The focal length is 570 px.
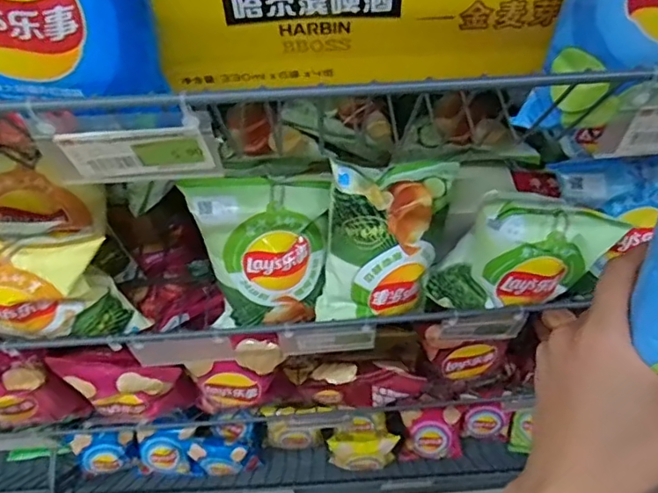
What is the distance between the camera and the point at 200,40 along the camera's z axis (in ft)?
1.370

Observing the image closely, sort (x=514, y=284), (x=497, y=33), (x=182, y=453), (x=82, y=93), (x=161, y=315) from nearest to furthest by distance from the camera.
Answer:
(x=82, y=93) < (x=497, y=33) < (x=514, y=284) < (x=161, y=315) < (x=182, y=453)

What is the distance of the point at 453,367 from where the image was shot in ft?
2.603

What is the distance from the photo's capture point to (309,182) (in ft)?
1.888

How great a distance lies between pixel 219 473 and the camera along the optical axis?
107.5 centimetres

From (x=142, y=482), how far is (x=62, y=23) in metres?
1.008

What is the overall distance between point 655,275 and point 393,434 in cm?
89.3

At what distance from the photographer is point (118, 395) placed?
2.514 feet

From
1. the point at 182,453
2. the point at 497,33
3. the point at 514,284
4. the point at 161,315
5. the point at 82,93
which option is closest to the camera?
the point at 82,93

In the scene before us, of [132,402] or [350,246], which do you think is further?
[132,402]

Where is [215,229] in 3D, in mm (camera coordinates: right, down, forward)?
(-110, -16, 557)

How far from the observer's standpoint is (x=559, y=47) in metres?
0.380

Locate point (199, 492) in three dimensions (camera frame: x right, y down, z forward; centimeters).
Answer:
(-25.2, 48.0, 111.3)

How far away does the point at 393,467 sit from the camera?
1096 mm

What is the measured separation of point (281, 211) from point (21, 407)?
19.85 inches

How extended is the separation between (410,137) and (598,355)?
408 millimetres

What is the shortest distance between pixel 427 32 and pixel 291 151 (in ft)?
0.755

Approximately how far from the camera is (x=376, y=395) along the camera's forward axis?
0.758 metres

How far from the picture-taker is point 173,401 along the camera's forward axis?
88.1 cm

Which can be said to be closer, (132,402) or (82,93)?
(82,93)

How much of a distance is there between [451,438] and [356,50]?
862 millimetres

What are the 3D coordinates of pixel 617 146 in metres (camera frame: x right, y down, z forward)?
(0.188, -0.065, 0.361)

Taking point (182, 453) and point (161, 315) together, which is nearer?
point (161, 315)
